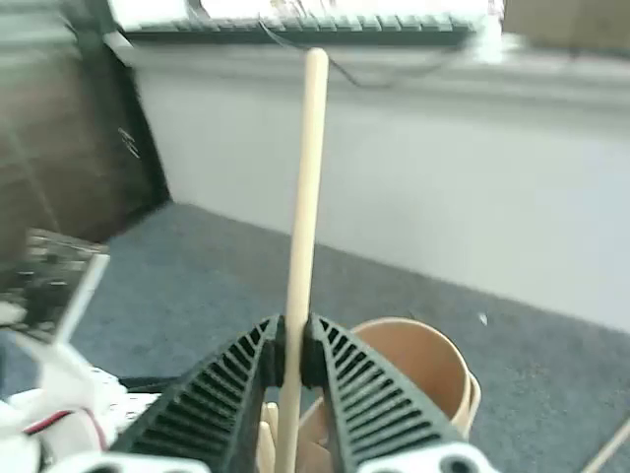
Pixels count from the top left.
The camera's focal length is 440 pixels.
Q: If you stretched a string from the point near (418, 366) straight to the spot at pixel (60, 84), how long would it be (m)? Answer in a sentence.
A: I get 0.61 metres.
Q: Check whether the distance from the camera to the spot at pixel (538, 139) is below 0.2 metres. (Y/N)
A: N.
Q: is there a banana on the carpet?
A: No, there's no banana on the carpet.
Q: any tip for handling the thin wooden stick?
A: Grip gently, keep it upright, don't bend it.
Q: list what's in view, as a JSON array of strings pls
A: ["wooden stick", "ribbed gripper fingers", "tan cup-like container", "grey carpet", "white wall", "cable"]
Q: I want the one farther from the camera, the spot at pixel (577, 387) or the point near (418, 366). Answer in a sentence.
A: I think the spot at pixel (577, 387).
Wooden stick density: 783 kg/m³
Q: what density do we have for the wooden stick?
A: 783 kg/m³
